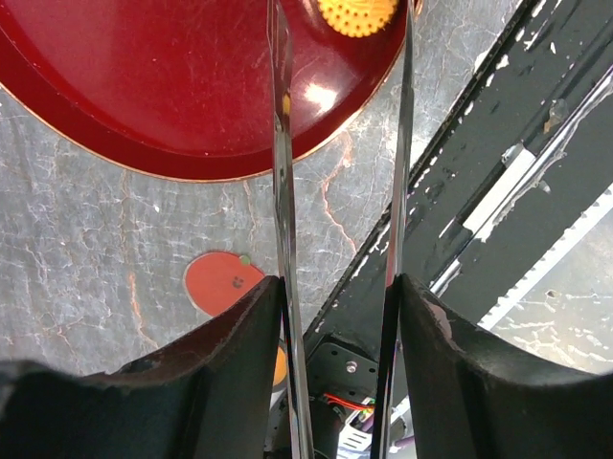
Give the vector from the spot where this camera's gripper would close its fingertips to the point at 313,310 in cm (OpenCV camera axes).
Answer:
(-0.5, 5.4, 22.4)

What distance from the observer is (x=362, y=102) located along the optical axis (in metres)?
0.248

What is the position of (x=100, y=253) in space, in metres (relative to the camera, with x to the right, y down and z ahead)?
(-0.183, 0.022, 0.385)

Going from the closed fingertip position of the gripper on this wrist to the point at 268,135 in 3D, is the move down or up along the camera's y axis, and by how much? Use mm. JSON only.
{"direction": "up", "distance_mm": 85}

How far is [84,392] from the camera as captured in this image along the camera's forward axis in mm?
42

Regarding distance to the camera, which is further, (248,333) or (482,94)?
(482,94)

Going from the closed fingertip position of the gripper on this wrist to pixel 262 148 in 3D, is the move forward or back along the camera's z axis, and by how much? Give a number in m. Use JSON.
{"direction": "forward", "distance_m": 0.150}

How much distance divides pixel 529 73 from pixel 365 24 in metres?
0.105

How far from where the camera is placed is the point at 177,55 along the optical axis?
0.279m

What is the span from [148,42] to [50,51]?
0.072 metres

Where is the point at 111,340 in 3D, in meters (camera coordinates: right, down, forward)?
(-0.199, 0.115, 0.444)

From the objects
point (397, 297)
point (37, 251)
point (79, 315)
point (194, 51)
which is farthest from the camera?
point (79, 315)

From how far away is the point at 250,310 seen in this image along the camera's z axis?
10.6cm

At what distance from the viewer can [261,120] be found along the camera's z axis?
11.39 inches

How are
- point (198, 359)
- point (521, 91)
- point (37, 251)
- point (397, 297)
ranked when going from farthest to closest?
1. point (37, 251)
2. point (521, 91)
3. point (397, 297)
4. point (198, 359)

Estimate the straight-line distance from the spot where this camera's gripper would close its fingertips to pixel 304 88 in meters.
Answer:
0.167

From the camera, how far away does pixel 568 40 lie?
0.750ft

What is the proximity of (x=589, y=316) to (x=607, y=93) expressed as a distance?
0.181 meters

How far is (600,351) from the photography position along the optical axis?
33.0 cm

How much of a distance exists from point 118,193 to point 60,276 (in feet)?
0.408

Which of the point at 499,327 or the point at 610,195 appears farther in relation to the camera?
the point at 499,327

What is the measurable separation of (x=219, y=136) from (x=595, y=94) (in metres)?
0.247

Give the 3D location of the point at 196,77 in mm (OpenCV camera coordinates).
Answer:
(-72, -101, 283)

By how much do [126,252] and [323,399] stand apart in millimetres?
231

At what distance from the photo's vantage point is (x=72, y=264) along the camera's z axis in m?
0.398

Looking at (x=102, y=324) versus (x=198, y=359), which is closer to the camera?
(x=198, y=359)

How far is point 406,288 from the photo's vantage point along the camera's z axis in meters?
0.124
